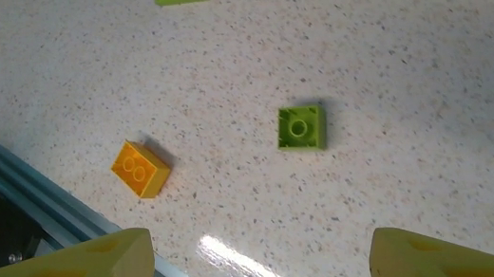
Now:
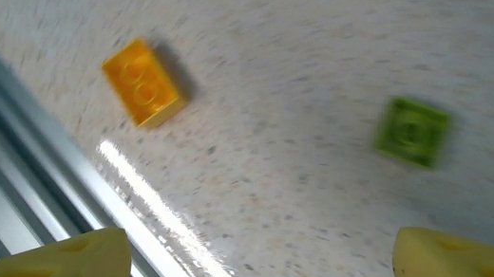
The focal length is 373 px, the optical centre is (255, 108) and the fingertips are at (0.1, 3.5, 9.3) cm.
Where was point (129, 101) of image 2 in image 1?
[132, 183]
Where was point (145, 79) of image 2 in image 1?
[138, 164]
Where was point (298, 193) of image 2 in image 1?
[256, 201]
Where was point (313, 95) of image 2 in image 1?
[242, 130]
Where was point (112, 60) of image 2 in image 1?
[116, 161]
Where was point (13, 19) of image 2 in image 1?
[64, 161]
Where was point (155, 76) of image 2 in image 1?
[143, 160]
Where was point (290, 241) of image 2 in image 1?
[262, 237]
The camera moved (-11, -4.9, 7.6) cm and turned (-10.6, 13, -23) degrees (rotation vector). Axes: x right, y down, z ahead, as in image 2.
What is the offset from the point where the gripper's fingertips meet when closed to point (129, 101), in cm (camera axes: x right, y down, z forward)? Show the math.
Match in image 1: (132, 183)
Lens distortion: small
With the camera's turn undone = (132, 183) rotated by (10.6, -13, 23) degrees = (24, 42)
Shift in x = 24 - 129 = -105 px
Pixels from centre = 24 - 255 = -231 px
Depth = (focal length * move right - pixels from centre * move ahead) / shift = (373 * (-11) - (-231) * 7.6) / (-105) = (-4103 - (-1755.6)) / (-105) = -2347.4 / (-105) = 22.4 cm
Right of the camera = (x - centre x) * depth / focal length = (129 - 255) * 22.4 / 373 = -7.6 cm
Down from the camera = (y - centre y) * depth / focal length = (101 - 108) * 22.4 / 373 = -0.4 cm
From the fingertips = (right, down, depth) - fingertips = (-7.6, -0.4, 22.4) - (0.1, 3.5, 9.3) = (-7.7, -3.9, 13.1) cm
If I closed now, would that point be between the fingertips? no
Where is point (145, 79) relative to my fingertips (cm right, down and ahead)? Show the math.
Match in image 1: (138, 164)
Lens distortion: small
With the camera's turn undone = (138, 164) rotated by (10.6, -13, 23) degrees = (38, 25)
Shift in x = 38 - 145 = -107 px
Pixels from centre = 38 - 255 = -217 px
Depth = (focal length * move right - pixels from centre * move ahead) / shift = (373 * (-11) - (-217) * 7.6) / (-107) = (-4103 - (-1649.2)) / (-107) = -2453.8 / (-107) = 22.9 cm
Right of the camera = (x - centre x) * depth / focal length = (145 - 255) * 22.9 / 373 = -6.8 cm
Down from the camera = (y - centre y) * depth / focal length = (79 - 108) * 22.9 / 373 = -1.8 cm
From the fingertips = (right, down, depth) - fingertips = (-6.8, -1.8, 22.9) - (0.1, 3.5, 9.3) = (-6.9, -5.3, 13.6) cm
If I closed now, would that point be between the fingertips? no
